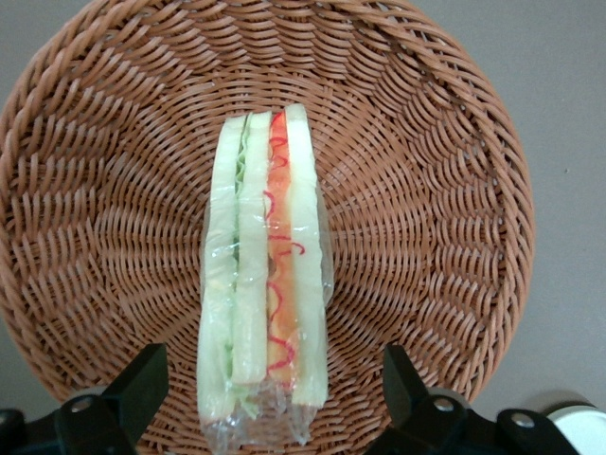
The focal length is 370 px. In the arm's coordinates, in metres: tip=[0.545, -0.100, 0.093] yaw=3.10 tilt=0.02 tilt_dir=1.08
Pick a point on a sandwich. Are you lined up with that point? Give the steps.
Sandwich: at (260, 275)
Spot straight below the gripper: (278, 350)
Error right in the image: about -0.005 m
Error up in the image: about 0.040 m
Image right, in the arm's axes = (cos(yaw), sin(yaw)) = (cos(3.10), sin(3.10)) = (-0.999, 0.042)
Image up, in the arm's axes = (-sin(yaw), cos(yaw)) = (-0.042, -0.999)
Move = error right * image right + error up * image up = -0.005 * (-0.999, 0.042) + 0.040 * (-0.042, -0.999) = (0.003, -0.040) m
Goal = tip + move = (0.545, -0.100) + (0.003, -0.040) = (0.548, -0.140) m
Length of the move = sqrt(0.003^2 + (-0.040)^2) = 0.040 m
Lined up (within 0.02 m)? 0.040 >= 0.02, so no
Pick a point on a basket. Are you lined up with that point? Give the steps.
Basket: at (444, 190)
Spot straight below the gripper: (278, 350)
Error right in the image: about 0.094 m
Error up in the image: about 0.066 m
Image right, in the arm's axes = (cos(yaw), sin(yaw)) = (cos(3.10), sin(3.10)) = (-0.999, 0.042)
Image up, in the arm's axes = (-sin(yaw), cos(yaw)) = (-0.042, -0.999)
Move = error right * image right + error up * image up = 0.094 * (-0.999, 0.042) + 0.066 * (-0.042, -0.999) = (-0.097, -0.062) m
Goal = tip + move = (0.545, -0.100) + (-0.097, -0.062) = (0.448, -0.162) m
Length of the move = sqrt((-0.097)^2 + (-0.062)^2) = 0.115 m
Lined up (within 0.02 m)? 0.115 >= 0.02, so no
